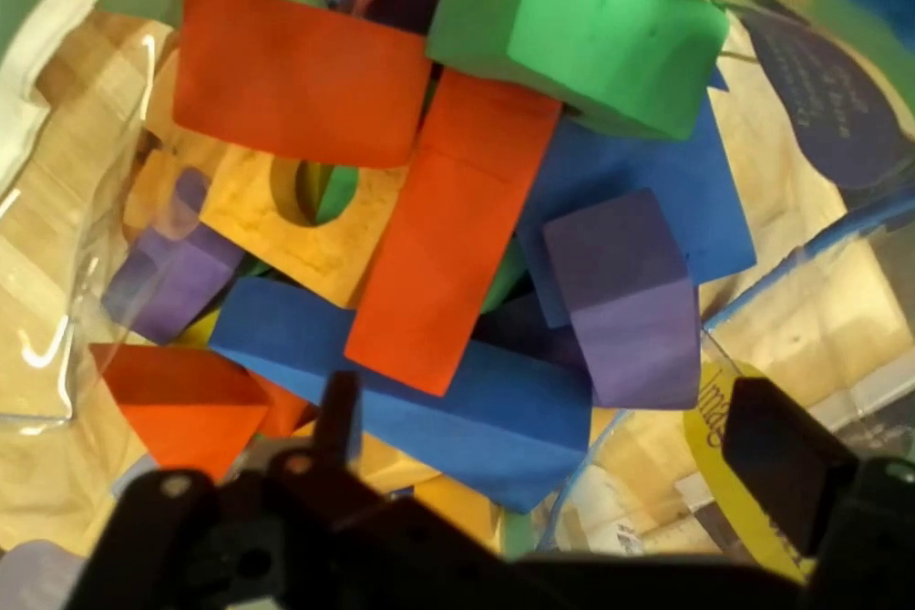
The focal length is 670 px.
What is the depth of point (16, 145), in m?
0.360
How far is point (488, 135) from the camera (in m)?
0.197
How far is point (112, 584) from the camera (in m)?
0.084
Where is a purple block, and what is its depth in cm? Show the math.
Location: (629, 307)
Edges: (573, 332), (695, 285)
Size in the image = √((695 − 573)² + (332 − 285)²) = 131 px
Actual size ≈ 3.8 cm
Depth = focal length × actual size ÷ size in the image = 670 × 3.8 ÷ 131 = 19.4 cm
